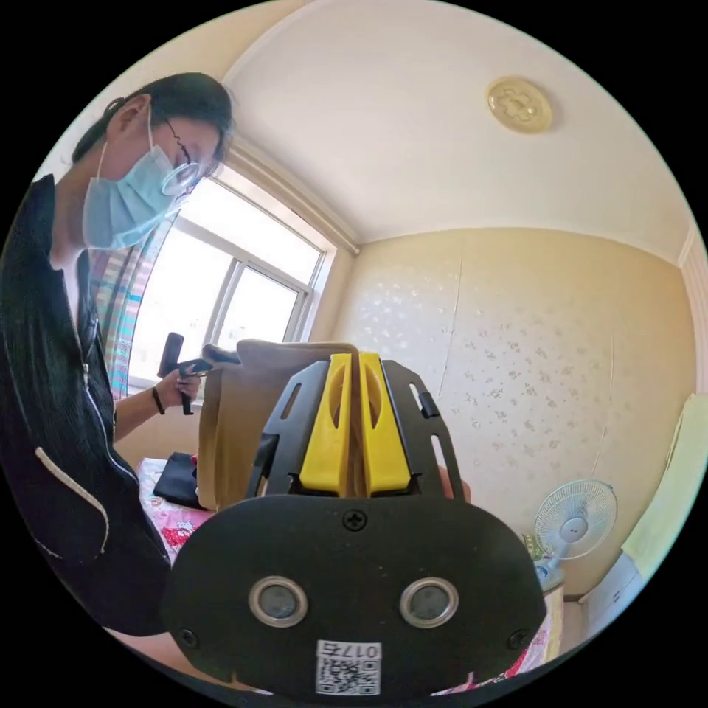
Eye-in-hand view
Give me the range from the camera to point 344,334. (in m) 2.126
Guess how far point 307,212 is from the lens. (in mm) 1708
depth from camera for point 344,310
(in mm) 2189
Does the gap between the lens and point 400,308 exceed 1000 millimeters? Yes
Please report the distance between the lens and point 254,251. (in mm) 1659
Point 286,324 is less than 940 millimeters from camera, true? No
